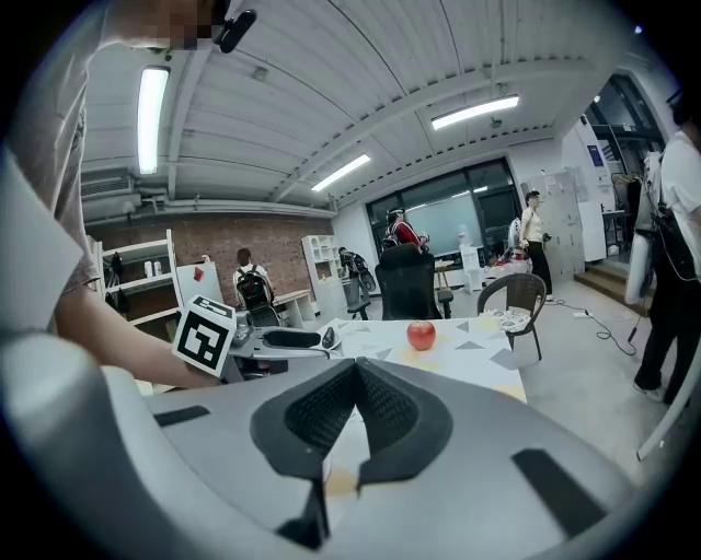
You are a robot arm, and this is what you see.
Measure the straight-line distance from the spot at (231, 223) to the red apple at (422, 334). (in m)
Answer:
3.50 m
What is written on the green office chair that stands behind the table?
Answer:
The office chair is black, not green.
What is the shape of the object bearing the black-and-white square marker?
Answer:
It is a cube.
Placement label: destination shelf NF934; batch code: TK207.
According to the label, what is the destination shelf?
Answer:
The destination shelf is NF934.
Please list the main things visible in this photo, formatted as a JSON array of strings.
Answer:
["red apple-like fruit", "table", "black office chair", "brown chair", "white shelves", "brick wall", "ceiling lights", "people", "cube with a black-and-white marker", "gripper"]
